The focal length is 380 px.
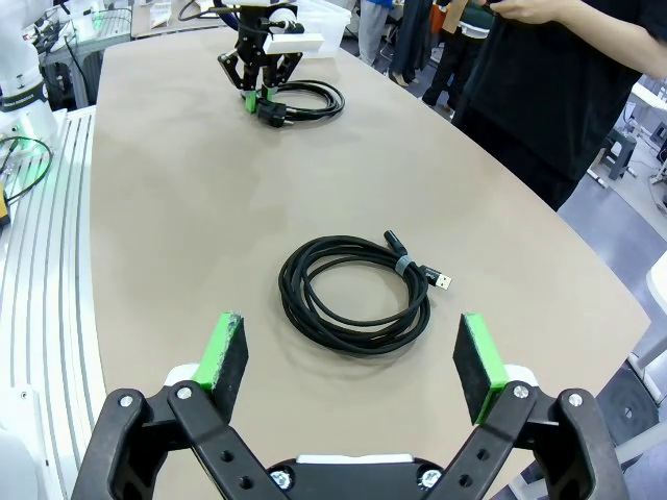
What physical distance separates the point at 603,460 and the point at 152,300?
0.339 metres

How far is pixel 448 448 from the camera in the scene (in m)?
0.258

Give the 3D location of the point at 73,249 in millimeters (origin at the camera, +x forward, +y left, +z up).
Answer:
(510, 427, 15)

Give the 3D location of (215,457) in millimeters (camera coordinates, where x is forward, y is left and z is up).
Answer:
(71, 26, -43)

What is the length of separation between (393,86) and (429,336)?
58.1 cm

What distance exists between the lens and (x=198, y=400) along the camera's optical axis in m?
0.087

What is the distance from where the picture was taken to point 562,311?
36.8cm

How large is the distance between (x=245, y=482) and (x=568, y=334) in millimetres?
393

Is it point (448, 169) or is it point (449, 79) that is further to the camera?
point (449, 79)

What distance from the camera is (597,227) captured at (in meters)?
2.072

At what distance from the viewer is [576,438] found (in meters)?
0.073

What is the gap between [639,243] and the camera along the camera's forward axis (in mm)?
2064

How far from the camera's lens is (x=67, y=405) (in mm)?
353

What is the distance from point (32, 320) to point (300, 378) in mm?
433

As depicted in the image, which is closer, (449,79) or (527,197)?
(527,197)

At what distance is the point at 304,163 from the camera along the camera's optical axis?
19.06 inches

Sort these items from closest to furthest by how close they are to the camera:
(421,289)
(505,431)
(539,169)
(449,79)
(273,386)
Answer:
(505,431) → (273,386) → (421,289) → (539,169) → (449,79)

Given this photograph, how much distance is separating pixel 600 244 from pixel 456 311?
7.362 ft

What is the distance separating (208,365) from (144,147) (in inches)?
18.72

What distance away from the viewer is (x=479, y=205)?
1.561 feet

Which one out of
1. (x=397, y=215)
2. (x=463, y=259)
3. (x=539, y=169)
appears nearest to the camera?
(x=463, y=259)

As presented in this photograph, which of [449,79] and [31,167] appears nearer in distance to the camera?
[31,167]

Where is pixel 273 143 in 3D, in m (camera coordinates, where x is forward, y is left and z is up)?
(0.509, 0.086, 0.163)
